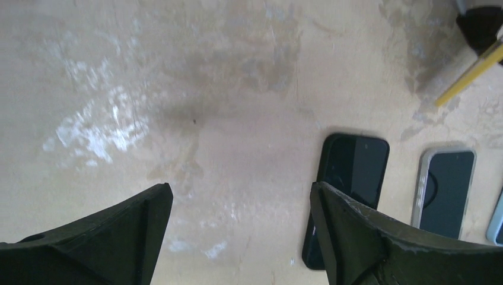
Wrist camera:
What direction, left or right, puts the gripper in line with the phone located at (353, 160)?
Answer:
right
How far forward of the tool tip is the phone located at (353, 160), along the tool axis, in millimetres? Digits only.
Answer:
82
